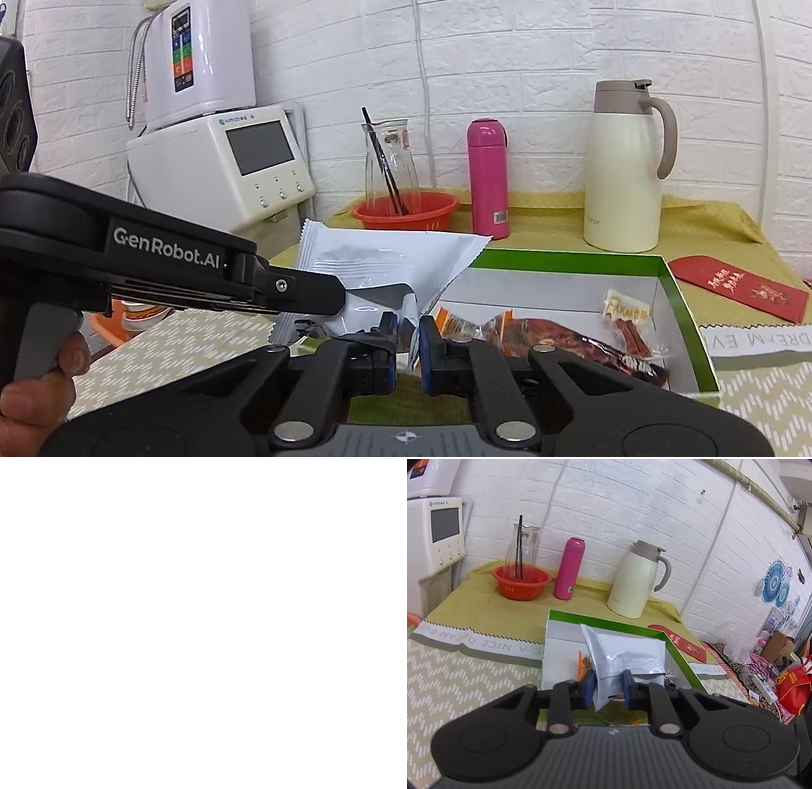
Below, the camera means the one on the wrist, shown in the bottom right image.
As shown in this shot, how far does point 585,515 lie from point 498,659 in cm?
51.2

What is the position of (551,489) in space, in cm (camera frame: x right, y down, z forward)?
(-20.9, -45.0, 46.6)

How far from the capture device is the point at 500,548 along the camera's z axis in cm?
52.2

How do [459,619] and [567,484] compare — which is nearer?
[459,619]

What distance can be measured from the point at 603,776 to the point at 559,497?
2.204ft

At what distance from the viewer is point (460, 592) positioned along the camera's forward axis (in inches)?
15.68

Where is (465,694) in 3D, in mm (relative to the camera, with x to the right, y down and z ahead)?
(-221, 98, 198)

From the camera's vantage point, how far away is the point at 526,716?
6.7 cm

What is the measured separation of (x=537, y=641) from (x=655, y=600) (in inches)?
21.05

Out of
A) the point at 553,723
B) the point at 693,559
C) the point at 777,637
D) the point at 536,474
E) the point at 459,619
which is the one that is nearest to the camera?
the point at 553,723

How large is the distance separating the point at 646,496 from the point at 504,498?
494mm

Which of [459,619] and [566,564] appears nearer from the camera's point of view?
[459,619]

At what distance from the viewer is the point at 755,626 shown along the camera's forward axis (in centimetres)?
109.4

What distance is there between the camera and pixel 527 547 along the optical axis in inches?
17.79

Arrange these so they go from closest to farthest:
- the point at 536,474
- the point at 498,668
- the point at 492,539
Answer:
1. the point at 498,668
2. the point at 536,474
3. the point at 492,539

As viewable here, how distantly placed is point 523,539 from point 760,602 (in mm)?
1335

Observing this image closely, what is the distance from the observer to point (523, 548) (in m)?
0.444

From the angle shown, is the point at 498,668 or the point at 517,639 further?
the point at 517,639

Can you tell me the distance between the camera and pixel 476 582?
0.469 meters

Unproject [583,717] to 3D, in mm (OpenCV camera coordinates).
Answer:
(-43, 122, 232)

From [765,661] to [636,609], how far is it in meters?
1.238

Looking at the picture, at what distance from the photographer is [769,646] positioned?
1.170 m

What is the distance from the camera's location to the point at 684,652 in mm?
564
